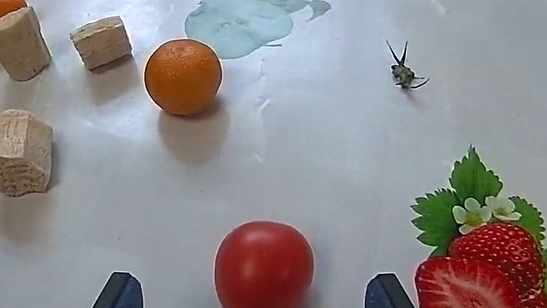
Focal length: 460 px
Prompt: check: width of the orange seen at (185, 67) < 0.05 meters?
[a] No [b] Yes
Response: b

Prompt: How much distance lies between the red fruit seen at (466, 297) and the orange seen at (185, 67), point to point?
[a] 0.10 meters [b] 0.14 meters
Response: b

